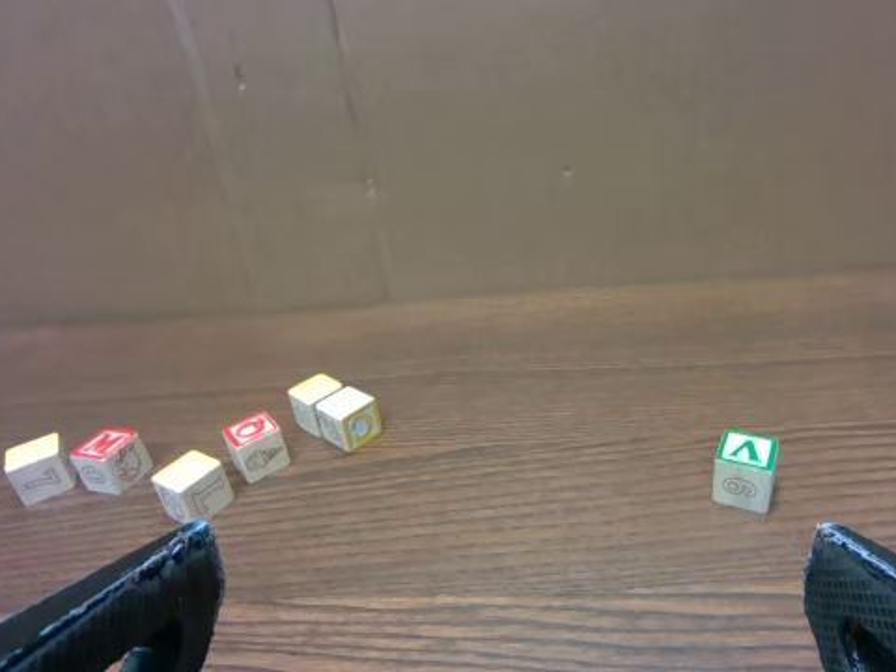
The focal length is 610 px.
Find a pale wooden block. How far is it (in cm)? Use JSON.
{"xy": [40, 475], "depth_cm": 39.4}
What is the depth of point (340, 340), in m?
0.574
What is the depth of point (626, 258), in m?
0.612
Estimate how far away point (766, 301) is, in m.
0.556
